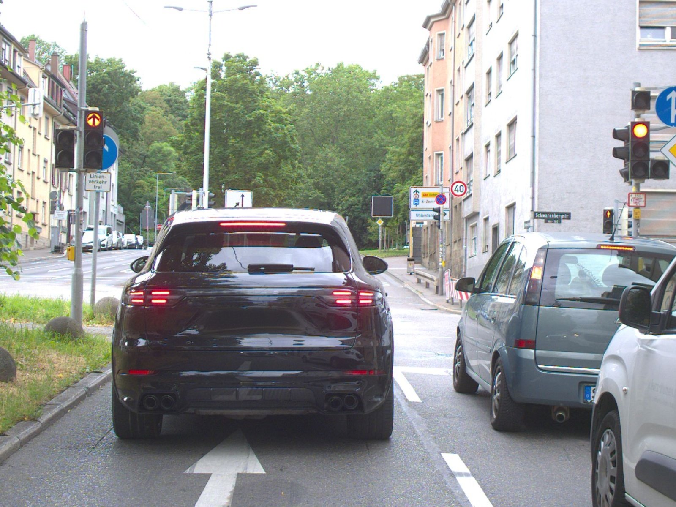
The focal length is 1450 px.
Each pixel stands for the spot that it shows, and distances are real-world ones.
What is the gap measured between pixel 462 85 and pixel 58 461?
5941cm

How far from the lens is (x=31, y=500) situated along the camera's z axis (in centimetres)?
823

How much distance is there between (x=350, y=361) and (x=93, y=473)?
180 cm

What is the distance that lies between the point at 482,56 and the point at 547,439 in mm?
48696

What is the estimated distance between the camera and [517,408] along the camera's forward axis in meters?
11.1

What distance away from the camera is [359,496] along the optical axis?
28.4 ft

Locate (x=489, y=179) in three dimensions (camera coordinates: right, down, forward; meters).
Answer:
(5.75, -2.78, 54.91)

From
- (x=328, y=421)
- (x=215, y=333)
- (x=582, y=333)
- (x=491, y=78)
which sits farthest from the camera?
(x=491, y=78)

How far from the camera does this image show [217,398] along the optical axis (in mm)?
9492

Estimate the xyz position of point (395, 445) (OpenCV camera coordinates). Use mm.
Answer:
(412, 1371, 10395)

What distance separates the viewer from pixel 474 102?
61.8 m

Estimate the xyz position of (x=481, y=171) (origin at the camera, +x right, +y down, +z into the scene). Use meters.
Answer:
(5.81, -3.31, 58.68)

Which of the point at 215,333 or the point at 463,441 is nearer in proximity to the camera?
the point at 215,333

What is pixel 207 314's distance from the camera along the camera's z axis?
9452mm

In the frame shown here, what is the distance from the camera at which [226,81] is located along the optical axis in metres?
66.8

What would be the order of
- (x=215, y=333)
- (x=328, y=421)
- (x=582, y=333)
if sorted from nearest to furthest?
(x=215, y=333) < (x=328, y=421) < (x=582, y=333)

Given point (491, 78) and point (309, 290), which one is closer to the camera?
point (309, 290)

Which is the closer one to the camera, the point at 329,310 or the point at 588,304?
the point at 329,310

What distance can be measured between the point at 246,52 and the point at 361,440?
58.6 m

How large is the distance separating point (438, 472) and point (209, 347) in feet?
5.53

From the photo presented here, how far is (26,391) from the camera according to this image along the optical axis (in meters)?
12.2

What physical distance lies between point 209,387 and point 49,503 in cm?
169

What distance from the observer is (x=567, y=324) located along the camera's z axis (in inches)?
427
